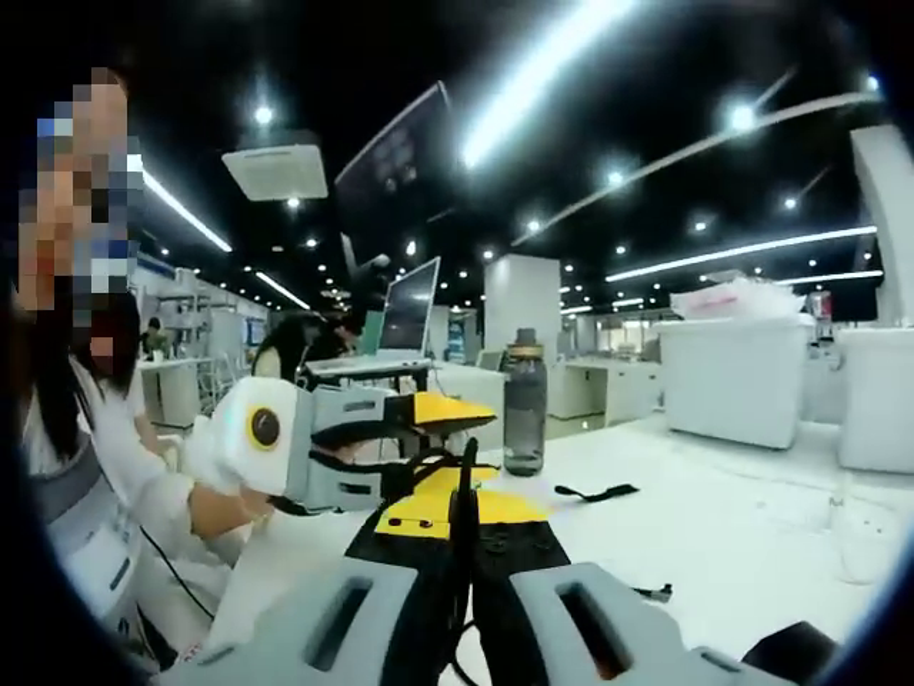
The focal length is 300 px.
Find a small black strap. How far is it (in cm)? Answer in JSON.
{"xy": [623, 489], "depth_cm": 38.3}
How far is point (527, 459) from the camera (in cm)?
47.7
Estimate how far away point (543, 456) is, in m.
0.489
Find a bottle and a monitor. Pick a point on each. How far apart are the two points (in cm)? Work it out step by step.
Bottle: pixel (524, 368), depth ≈ 48.6 cm
Monitor: pixel (410, 293), depth ≈ 82.8 cm
Offset across the image ≈ 31.7 cm
Depth offset = 82.8 − 48.6 = 34.2 cm
Total distance = √(offset across the image² + depth offset²) = √(31.7² + 34.2²) = 46.6 cm
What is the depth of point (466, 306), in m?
5.666
